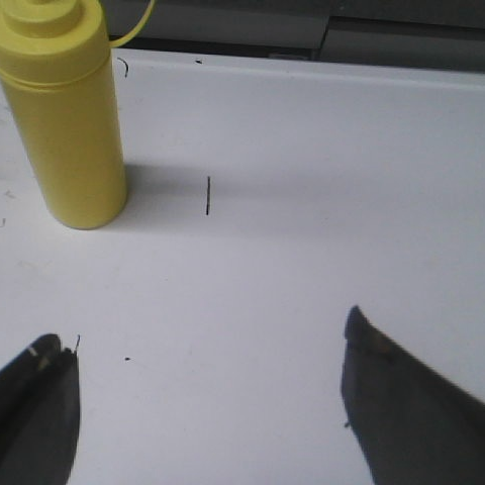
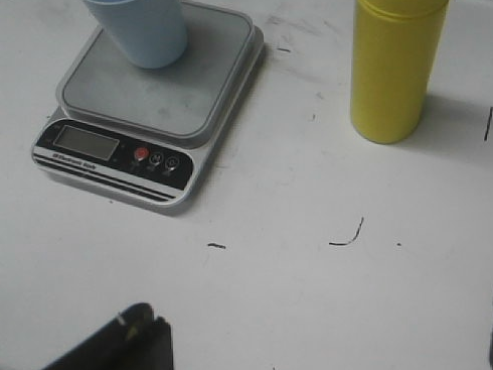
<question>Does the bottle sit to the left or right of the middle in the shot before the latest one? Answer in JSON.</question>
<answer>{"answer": "left"}</answer>
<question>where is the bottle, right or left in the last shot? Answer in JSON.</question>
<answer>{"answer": "right"}</answer>
